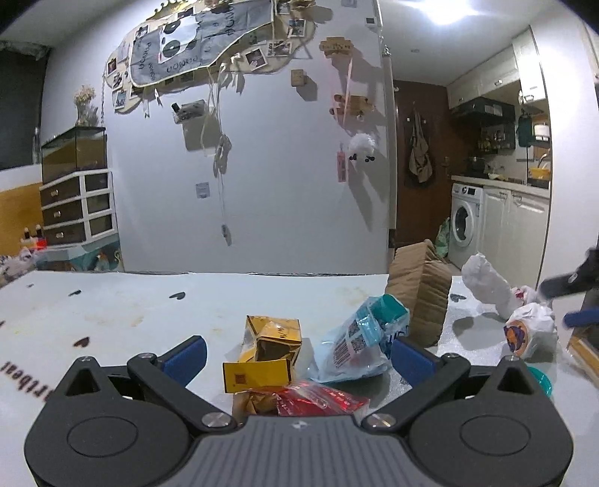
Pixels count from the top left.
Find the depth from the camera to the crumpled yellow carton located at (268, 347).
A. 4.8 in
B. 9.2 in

B.

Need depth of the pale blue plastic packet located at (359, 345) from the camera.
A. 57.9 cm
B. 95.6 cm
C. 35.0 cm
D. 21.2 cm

D.

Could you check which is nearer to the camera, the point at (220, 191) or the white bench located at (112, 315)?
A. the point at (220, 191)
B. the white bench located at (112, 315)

B.

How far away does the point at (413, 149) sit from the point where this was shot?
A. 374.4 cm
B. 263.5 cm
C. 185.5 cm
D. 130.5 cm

B.

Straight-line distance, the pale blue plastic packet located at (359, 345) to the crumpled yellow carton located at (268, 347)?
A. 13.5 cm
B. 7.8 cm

B.

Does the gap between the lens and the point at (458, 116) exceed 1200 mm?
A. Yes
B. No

A.

